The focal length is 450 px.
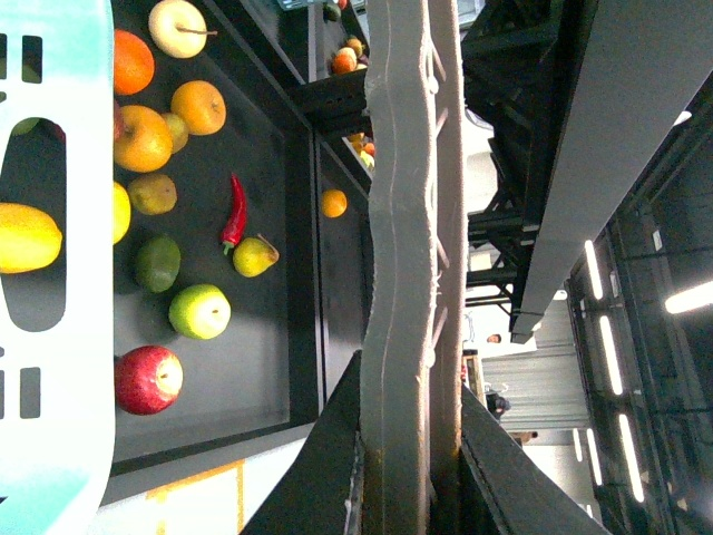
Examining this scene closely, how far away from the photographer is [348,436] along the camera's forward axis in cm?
7.0

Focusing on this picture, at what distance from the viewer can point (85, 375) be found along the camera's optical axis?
8.39 inches

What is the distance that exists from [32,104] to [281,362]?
0.743 metres

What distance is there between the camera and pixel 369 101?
0.075 m

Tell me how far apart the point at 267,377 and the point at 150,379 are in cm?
36.8

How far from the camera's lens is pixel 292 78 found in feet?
3.412

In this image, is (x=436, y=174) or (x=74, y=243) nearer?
(x=436, y=174)

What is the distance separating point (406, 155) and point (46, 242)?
0.458 metres

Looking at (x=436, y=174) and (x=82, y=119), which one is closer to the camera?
(x=436, y=174)

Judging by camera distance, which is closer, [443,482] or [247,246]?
[443,482]

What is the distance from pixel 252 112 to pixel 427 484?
3.193 feet

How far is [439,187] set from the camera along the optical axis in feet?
0.247

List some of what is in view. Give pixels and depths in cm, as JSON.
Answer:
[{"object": "handle", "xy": [407, 279], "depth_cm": 6.8}]

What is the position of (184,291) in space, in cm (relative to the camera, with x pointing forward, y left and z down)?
(62.0, 24.0, 2.7)

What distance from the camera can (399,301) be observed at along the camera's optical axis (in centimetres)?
6.8

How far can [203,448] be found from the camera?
612mm

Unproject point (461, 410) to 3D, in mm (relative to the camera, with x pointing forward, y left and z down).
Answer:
(78, -19, 24)

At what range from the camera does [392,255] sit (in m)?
0.069
